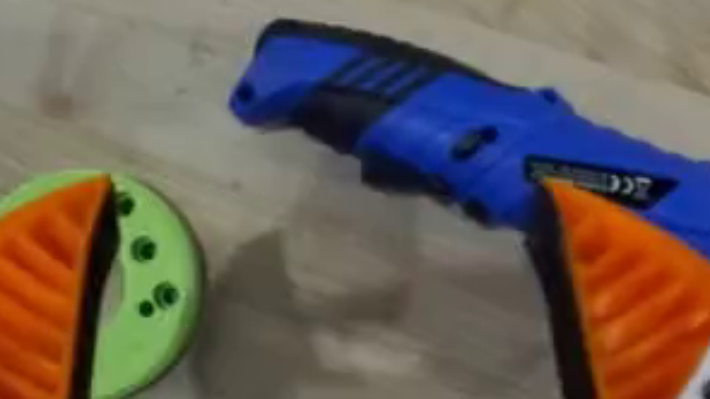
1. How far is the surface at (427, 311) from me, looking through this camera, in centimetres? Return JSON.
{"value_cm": 33.1}
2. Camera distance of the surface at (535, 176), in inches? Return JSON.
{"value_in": 11.4}
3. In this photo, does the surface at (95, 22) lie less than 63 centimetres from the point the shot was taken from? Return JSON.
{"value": true}
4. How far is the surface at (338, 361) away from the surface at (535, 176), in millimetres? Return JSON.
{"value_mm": 102}
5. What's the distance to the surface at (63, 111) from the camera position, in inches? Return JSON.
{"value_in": 13.6}
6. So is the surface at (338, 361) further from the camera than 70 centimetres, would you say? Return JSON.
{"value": false}
